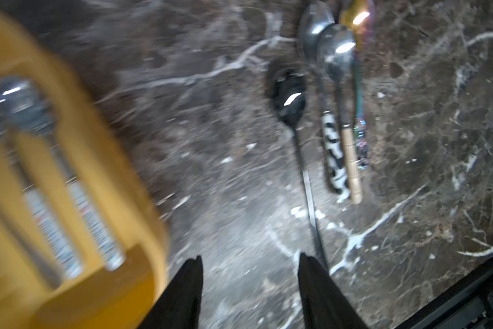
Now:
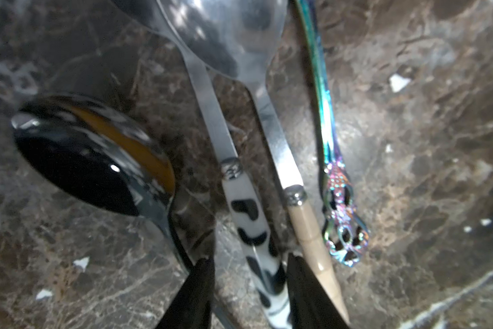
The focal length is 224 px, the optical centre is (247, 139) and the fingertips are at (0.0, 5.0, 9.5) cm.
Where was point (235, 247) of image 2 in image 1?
[319, 150]
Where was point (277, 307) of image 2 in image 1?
[339, 176]
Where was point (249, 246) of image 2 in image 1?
[330, 143]
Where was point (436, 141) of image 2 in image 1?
[393, 119]
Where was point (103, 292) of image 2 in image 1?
[254, 164]
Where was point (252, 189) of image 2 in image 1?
[333, 120]
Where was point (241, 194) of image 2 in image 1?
[330, 121]
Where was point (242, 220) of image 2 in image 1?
[329, 131]
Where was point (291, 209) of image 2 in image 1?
[343, 131]
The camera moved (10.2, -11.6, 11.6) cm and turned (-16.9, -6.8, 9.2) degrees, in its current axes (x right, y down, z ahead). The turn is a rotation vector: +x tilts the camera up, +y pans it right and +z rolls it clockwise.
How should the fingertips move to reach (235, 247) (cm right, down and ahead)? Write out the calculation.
Match in image 1: (319, 150)
Lens distortion: small
Without the rotation = (319, 150) rotated by (16.9, 6.8, -9.2) degrees = (349, 67)
Parallax in y = 67 - 247 = -180 px
Pixels from centre = 67 - 139 = -72 px
Depth = (focal length · move down - pixels from centre · move ahead) / parallax = (224 · (-11.6) - (-72) · 11.6) / (-180) = (-2598.4 - (-835.2)) / (-180) = -1763.2 / (-180) = 9.8 cm
Right of the camera ≈ -0.5 cm
Down from the camera ≈ 4.4 cm
Offset = (right, down, depth) - fingertips = (-0.5, 4.4, 9.8) - (0.0, 5.0, 9.5) = (-0.5, -0.6, 0.3) cm
Between the fingers? maybe
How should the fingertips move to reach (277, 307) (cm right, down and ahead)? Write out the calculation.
Match in image 1: (339, 176)
Lens distortion: small
Without the rotation = (339, 176) rotated by (16.9, 6.8, -9.2) degrees = (372, 91)
Parallax in y = 91 - 307 = -216 px
Pixels from centre = 91 - 139 = -48 px
Depth = (focal length · move down - pixels from centre · move ahead) / parallax = (224 · (-11.6) - (-48) · 11.6) / (-216) = (-2598.4 - (-556.8)) / (-216) = -2041.6 / (-216) = 9.5 cm
Right of the camera ≈ 1.3 cm
Down from the camera ≈ 6.6 cm
Offset = (right, down, depth) - fingertips = (1.3, 6.6, 9.5) - (0.0, 5.0, 9.5) = (1.3, 1.6, 0.0) cm
Between the fingers? maybe
